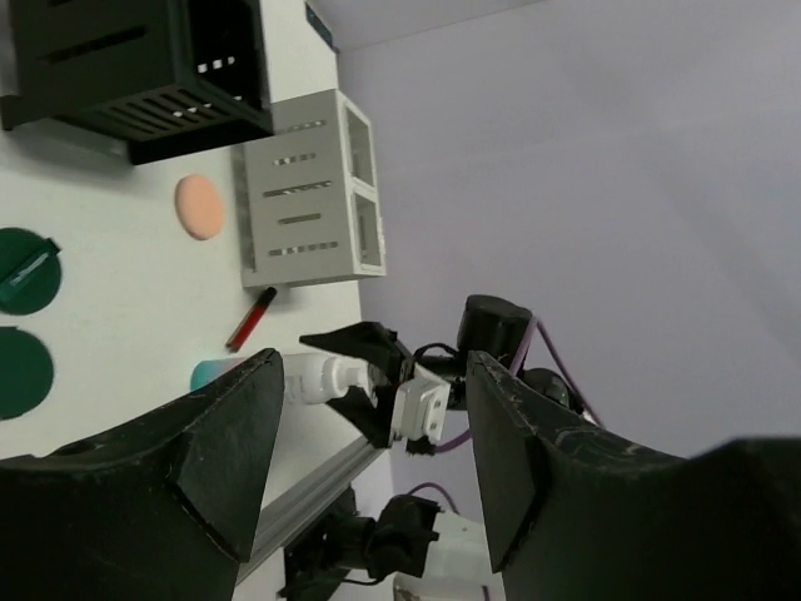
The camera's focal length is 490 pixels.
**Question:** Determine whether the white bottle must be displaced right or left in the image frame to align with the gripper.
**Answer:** right

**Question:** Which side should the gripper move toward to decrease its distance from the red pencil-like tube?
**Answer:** left

